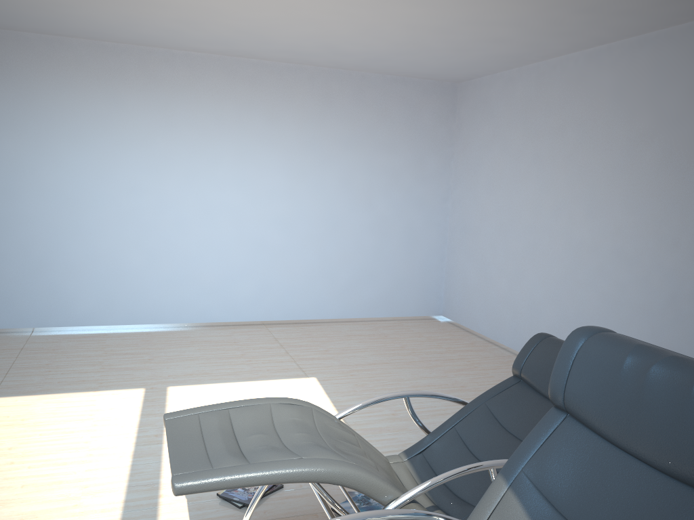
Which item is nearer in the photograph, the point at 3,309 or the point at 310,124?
the point at 3,309

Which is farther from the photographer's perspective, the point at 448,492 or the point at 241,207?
the point at 241,207

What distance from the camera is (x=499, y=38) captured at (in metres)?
5.05

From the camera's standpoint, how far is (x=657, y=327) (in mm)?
4539

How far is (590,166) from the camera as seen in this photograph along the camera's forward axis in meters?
5.21

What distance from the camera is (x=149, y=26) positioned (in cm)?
523

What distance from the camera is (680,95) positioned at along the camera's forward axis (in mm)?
4353

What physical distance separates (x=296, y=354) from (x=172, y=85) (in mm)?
3061

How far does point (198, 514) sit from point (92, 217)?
4.05 m

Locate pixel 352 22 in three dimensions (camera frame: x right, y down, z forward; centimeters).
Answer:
(5, -189, 477)

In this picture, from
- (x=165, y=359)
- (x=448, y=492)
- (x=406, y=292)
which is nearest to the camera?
(x=448, y=492)

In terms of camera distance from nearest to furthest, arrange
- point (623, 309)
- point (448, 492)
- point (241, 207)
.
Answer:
point (448, 492)
point (623, 309)
point (241, 207)

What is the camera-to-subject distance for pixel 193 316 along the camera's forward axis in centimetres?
665

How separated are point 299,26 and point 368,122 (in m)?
2.16

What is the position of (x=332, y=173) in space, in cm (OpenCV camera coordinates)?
(-17, -100, 695)

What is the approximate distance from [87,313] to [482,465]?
5165 mm

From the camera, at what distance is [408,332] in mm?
6919

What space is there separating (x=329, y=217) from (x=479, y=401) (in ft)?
14.0

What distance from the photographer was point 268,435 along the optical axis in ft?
7.75

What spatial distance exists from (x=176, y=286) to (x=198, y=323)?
49cm

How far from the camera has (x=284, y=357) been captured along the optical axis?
18.7ft

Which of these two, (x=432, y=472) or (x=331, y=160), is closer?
(x=432, y=472)

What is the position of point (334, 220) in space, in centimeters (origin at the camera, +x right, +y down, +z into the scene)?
(-15, -46, 703)
